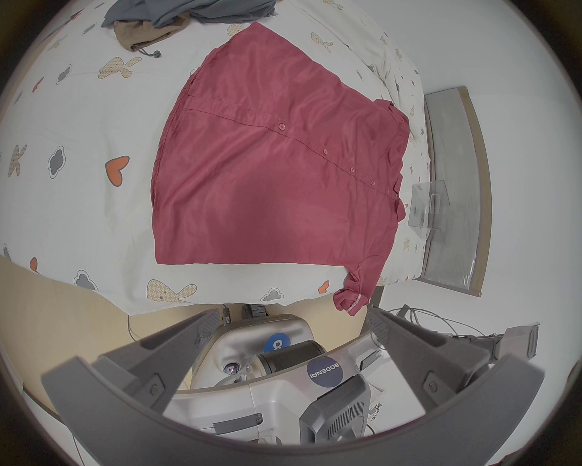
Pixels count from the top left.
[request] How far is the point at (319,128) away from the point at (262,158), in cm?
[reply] About 15.3 centimeters
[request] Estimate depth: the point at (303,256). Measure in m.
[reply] About 0.300 meters
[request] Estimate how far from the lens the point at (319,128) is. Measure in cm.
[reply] About 28.9 centimeters
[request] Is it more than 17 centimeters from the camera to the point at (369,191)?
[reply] Yes
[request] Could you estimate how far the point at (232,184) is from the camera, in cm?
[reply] About 22.1 centimeters
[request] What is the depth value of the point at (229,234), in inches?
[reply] About 8.9 inches
